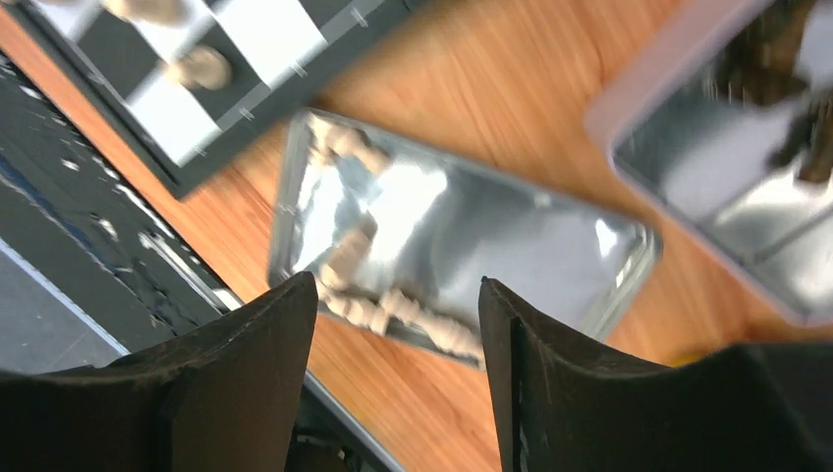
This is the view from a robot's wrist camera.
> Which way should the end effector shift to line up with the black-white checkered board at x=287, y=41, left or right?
Left
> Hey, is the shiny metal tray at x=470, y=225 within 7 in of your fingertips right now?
Yes
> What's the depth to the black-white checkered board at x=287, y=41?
~7.1 in
